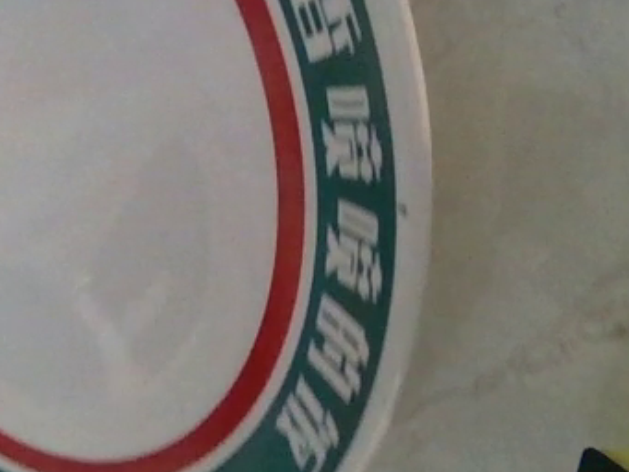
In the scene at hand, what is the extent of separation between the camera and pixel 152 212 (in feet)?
0.42

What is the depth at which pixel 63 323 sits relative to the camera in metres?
0.15

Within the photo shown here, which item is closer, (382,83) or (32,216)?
(382,83)

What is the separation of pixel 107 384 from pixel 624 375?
9.6 centimetres

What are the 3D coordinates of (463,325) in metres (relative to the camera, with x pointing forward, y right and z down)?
(0.111, 0.022, 0.013)

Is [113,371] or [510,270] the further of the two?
[113,371]

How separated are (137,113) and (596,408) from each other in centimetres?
8.5

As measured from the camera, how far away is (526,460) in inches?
4.45

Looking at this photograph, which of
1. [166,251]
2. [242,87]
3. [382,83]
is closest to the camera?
[382,83]

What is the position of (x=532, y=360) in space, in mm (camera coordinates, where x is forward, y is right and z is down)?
(108, 30, 18)

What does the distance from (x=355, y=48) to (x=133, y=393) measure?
0.09m

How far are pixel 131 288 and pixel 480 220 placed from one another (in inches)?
2.69

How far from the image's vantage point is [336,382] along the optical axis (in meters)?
0.11

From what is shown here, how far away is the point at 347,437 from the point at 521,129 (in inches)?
1.89

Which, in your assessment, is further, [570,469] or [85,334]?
[85,334]

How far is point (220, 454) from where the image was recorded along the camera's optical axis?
128 mm

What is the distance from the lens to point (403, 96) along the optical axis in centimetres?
8.5

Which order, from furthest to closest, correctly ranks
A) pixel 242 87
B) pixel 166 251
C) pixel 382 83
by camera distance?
pixel 166 251, pixel 242 87, pixel 382 83

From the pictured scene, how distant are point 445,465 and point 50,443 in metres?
0.09

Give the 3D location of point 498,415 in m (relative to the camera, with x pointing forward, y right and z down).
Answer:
(0.113, 0.027, 0.027)

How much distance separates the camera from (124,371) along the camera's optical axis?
144 mm

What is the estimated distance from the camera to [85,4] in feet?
0.40

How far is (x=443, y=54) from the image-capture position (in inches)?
3.92
